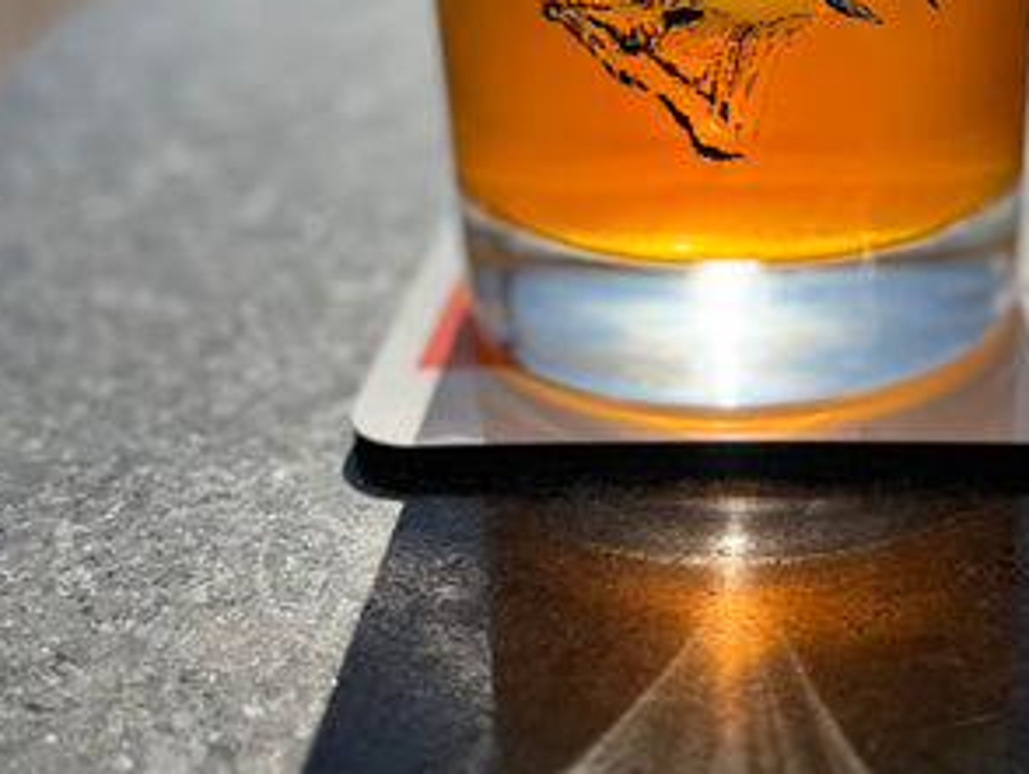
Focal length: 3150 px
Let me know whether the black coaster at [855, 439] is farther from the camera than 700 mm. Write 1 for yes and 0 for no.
0

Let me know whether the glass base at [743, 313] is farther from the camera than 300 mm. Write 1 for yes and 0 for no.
1

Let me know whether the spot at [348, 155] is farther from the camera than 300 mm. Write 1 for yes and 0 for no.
1

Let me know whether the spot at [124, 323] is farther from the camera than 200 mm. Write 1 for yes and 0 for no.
1

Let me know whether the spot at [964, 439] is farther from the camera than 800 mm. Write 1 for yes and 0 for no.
0

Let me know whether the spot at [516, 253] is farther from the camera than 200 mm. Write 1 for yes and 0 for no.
1

